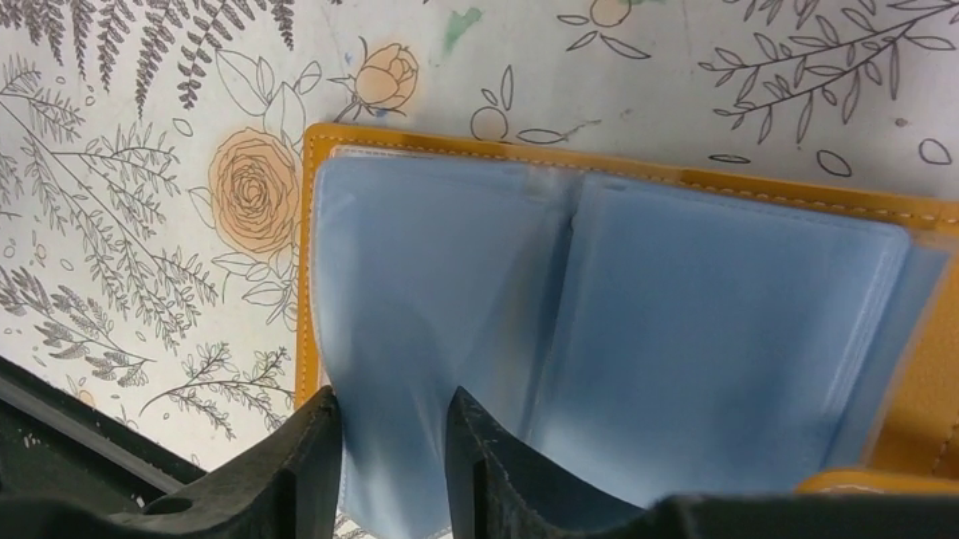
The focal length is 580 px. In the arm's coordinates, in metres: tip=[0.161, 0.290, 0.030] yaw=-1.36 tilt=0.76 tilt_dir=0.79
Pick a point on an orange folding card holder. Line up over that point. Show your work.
Orange folding card holder: at (914, 449)
Spot straight below the gripper: (392, 399)
Error right in the image ≈ 0.108 m
Error up in the image ≈ 0.003 m
Image right, in the arm's axes = (cos(yaw), sin(yaw)) = (cos(-1.36), sin(-1.36)) = (0.209, -0.978)
Image up, in the arm's axes = (-sin(yaw), cos(yaw)) = (0.978, 0.209)
Move = error right × image right + error up × image up = 0.108 × (0.209, -0.978) + 0.003 × (0.978, 0.209) = (0.026, -0.105) m
Target = tip + move = (0.161, 0.290) + (0.026, -0.105) = (0.187, 0.185) m
Distance to move = √(0.026² + (-0.105)²) = 0.108 m
Already lined up (within 0.02 m)? 0.108 ≥ 0.02, so no
